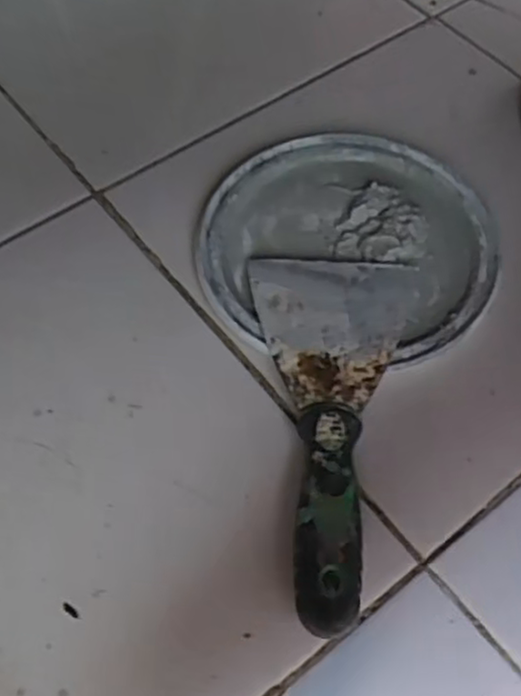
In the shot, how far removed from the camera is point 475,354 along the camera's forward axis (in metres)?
0.395

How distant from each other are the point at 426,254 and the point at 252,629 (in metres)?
0.235

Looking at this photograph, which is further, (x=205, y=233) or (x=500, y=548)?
(x=205, y=233)

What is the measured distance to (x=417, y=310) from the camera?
41.3cm

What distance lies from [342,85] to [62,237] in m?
0.231

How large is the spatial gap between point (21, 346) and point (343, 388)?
180mm

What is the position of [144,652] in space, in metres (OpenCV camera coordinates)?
(-0.052, 0.137, 0.324)

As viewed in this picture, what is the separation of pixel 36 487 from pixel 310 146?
0.885ft

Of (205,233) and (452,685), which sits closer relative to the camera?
(452,685)

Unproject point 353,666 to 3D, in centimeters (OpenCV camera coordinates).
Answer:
(4.1, 14.1, 31.8)

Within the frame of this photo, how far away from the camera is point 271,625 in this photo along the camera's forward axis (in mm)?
327

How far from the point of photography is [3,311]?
16.55 inches

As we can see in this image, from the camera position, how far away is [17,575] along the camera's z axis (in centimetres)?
34.4

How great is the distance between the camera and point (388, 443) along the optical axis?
36.7 cm

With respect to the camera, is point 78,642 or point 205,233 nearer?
point 78,642

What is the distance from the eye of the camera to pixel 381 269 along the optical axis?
0.415 meters

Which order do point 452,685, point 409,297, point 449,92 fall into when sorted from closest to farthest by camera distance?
point 452,685, point 409,297, point 449,92

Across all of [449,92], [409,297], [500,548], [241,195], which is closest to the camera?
[500,548]

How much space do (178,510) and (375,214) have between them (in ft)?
0.697

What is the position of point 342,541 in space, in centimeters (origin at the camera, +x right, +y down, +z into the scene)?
(3.7, 8.7, 32.3)

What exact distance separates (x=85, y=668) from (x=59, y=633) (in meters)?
0.020

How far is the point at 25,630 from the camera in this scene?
330 millimetres

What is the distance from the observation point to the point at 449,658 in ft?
1.049
